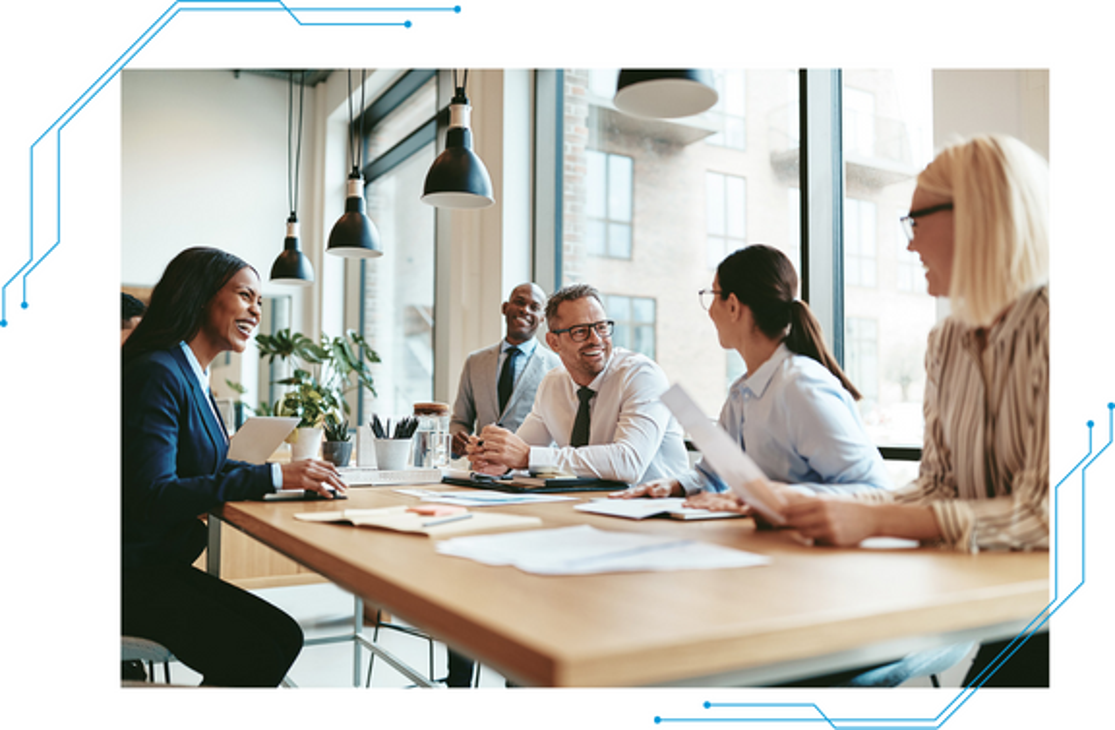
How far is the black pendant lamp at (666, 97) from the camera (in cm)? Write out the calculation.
Opposite edges: (613, 97), (718, 97)
Physical span parallel to the image plane: about 24.6 cm
Span in pixels = 718 - 613 = 105 px
Focal length: about 830 px
Distance = focal length * physical span / span in pixels = 830 * 24.6 / 105 = 194.5 cm
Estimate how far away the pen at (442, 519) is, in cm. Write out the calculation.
Opposite edges: (421, 522), (472, 514)
Physical span parallel to the image plane: about 9.4 cm
Span in pixels = sqrt((472 - 421)^2 + (522 - 514)^2) = 52 px
Distance = focal length * physical span / span in pixels = 830 * 9.4 / 52 = 150.0 cm
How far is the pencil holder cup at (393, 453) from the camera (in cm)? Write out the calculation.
Opposite edges: (375, 453), (410, 453)
Physical span parallel to the image plane: about 10.7 cm
Span in pixels = 410 - 375 = 35 px
Distance = focal length * physical span / span in pixels = 830 * 10.7 / 35 = 253.7 cm
